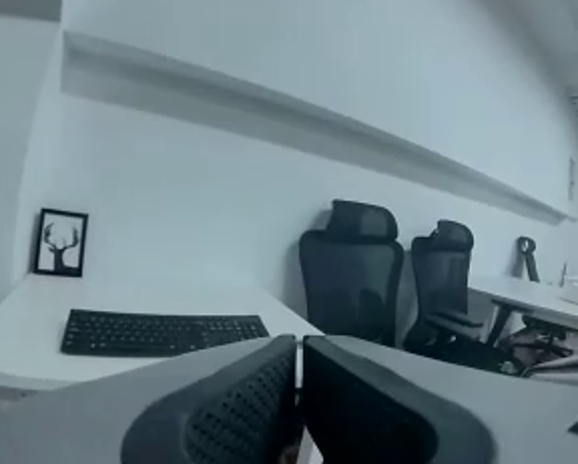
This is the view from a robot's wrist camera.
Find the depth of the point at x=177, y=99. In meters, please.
0.963m.
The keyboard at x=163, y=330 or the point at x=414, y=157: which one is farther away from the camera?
The point at x=414, y=157.
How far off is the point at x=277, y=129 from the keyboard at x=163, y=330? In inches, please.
33.8in.
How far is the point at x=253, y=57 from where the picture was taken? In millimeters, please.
896mm.
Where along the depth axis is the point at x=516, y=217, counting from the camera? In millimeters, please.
2446mm.
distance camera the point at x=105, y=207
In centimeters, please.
90.9cm.
